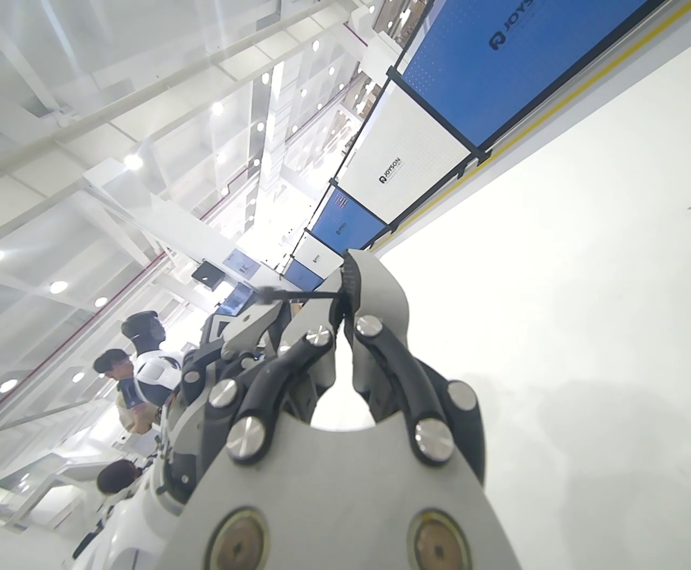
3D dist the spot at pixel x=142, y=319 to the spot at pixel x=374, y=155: 2.37 m
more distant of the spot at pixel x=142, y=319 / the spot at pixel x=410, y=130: The spot at pixel x=410, y=130
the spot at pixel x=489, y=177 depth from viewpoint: 1.79 m
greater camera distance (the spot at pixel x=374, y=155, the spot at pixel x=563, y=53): The spot at pixel x=374, y=155
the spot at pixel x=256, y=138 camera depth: 7.00 m
